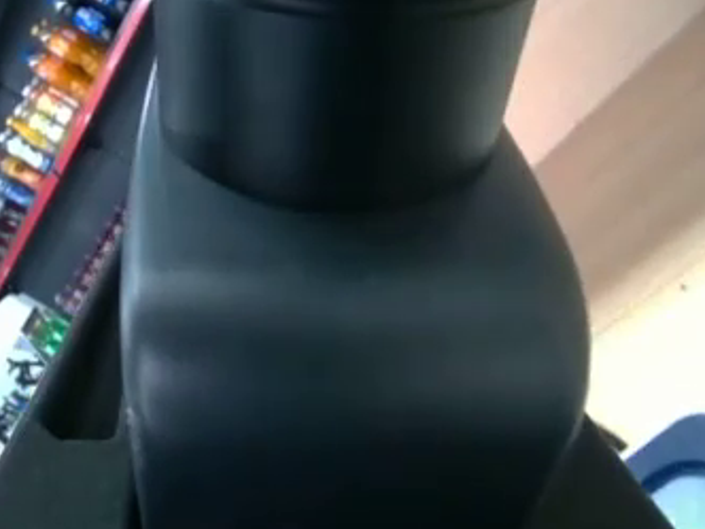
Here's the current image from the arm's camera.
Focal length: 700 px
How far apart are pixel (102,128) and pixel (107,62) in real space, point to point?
0.3 m.
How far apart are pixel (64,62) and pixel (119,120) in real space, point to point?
0.3 m.
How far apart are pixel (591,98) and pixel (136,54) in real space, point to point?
1.8 m.
